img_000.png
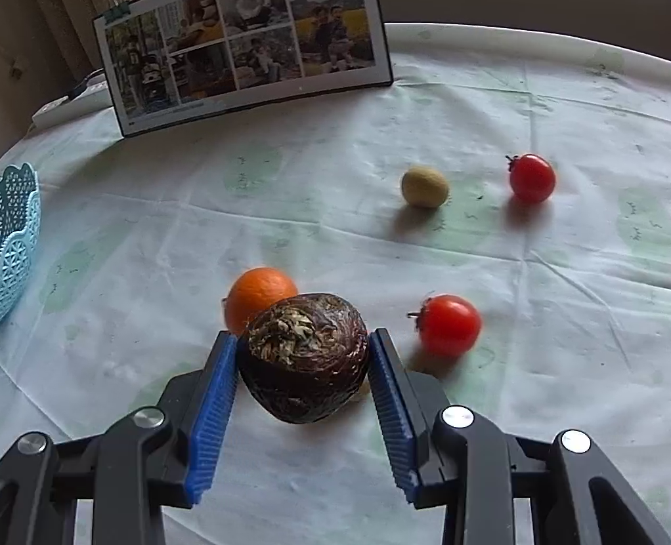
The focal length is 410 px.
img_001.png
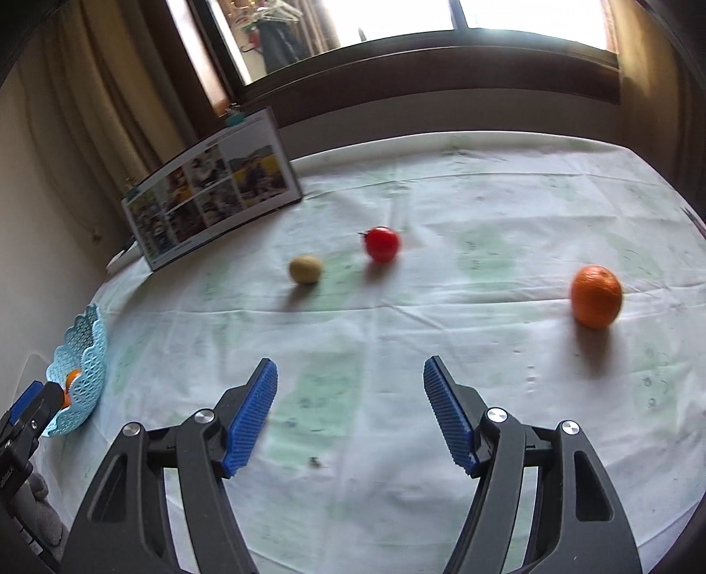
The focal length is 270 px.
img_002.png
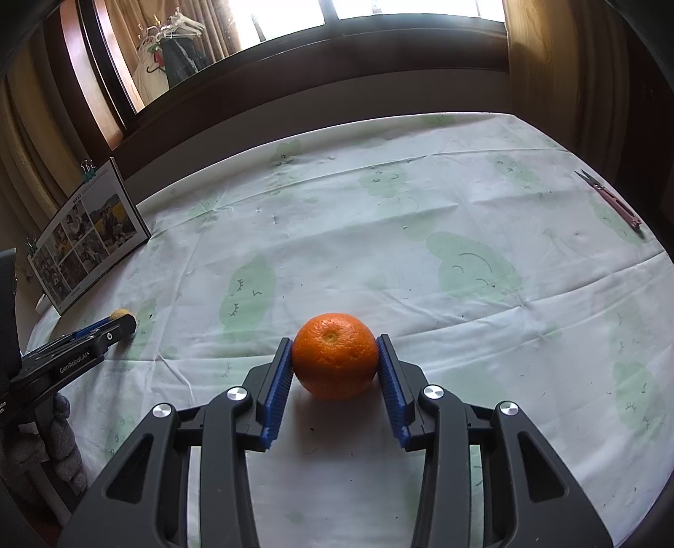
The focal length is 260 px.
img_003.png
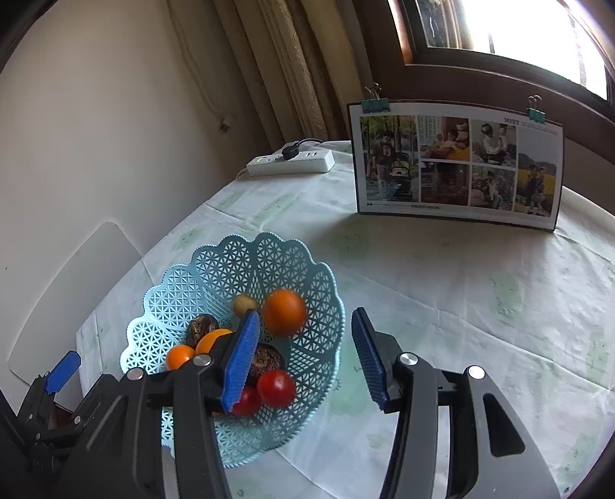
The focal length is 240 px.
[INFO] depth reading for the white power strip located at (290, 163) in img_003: 43.3 centimeters
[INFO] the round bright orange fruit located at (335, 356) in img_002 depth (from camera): 9.7 centimeters
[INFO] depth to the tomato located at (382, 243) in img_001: 20.5 centimeters
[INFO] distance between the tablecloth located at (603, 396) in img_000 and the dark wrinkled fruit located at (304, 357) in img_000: 13.3 centimeters
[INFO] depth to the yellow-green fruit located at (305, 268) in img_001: 21.4 centimeters
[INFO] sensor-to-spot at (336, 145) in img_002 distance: 30.3 centimeters
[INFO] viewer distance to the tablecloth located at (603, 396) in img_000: 14.1 centimeters
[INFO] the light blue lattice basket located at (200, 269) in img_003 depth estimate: 24.5 centimeters
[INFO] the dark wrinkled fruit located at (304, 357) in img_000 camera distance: 10.7 centimeters
